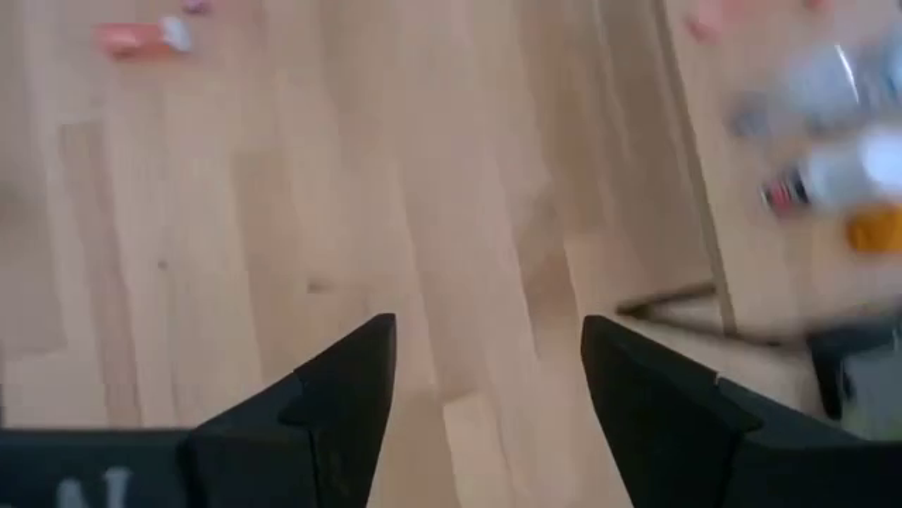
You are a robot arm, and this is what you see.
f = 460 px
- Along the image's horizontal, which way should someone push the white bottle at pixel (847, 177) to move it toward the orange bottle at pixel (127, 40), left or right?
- left
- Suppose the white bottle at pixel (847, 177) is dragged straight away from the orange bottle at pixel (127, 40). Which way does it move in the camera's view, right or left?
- right
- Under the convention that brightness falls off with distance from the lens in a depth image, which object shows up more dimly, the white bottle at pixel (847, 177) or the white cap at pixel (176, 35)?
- the white cap
